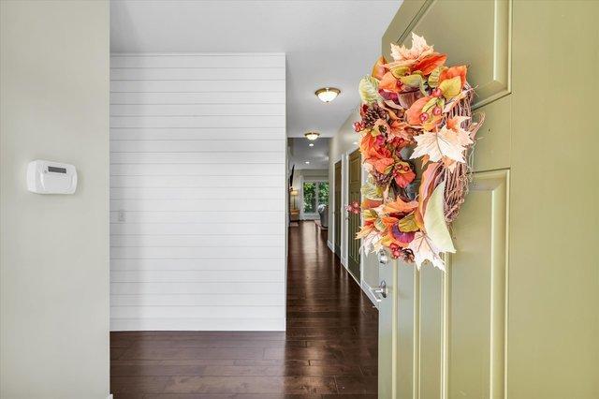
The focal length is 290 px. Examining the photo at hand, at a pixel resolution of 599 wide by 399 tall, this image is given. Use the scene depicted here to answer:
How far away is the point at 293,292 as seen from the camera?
156 inches

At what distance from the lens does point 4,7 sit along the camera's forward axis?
39.4 inches

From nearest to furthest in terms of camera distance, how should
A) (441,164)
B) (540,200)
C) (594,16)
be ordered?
1. (594,16)
2. (540,200)
3. (441,164)

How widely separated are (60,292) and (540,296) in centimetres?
161

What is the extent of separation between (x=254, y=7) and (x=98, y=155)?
1.47 meters

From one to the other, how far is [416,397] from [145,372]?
202 centimetres

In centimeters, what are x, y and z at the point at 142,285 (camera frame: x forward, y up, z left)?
(282, -82, 150)

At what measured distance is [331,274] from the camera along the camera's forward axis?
4855 mm

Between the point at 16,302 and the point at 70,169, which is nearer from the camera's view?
the point at 16,302

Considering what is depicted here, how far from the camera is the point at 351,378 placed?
6.84ft

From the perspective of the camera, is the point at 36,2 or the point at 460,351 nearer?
the point at 460,351

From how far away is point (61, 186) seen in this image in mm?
1196

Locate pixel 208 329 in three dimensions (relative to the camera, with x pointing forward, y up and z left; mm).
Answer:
(2807, -1237, 871)

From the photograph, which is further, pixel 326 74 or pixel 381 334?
pixel 326 74

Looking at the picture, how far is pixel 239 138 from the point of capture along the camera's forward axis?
2.81 m

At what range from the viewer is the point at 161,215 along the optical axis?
282 cm

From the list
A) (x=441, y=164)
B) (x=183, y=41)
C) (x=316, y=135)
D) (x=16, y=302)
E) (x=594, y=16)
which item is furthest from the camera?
(x=316, y=135)

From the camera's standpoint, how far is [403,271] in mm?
1116

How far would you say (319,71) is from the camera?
3.12 m

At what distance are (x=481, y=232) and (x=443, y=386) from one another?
1.56ft

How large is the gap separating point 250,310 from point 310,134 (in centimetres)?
399

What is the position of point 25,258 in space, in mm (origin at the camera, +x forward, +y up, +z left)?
(1073, -214, 999)

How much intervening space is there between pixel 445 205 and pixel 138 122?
2.90m
